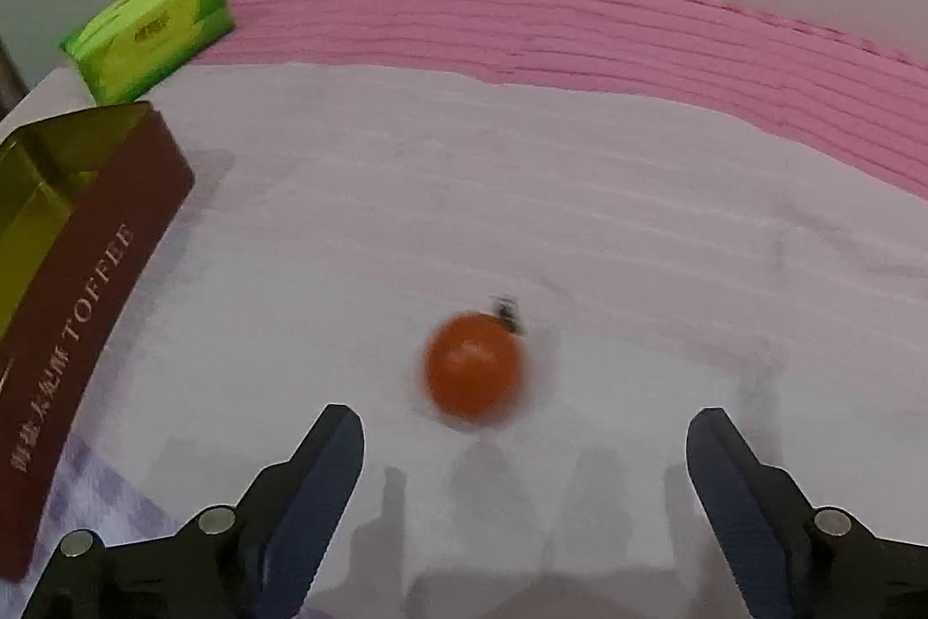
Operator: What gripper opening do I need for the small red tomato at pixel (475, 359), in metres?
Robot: My estimate is 0.03 m.
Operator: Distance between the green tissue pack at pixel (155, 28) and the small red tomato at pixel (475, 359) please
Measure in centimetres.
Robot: Around 36 cm, point to point.
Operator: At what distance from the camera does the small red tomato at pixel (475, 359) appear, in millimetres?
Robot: Somewhere near 145 mm.
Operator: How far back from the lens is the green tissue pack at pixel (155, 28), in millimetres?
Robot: 295 mm, roughly.
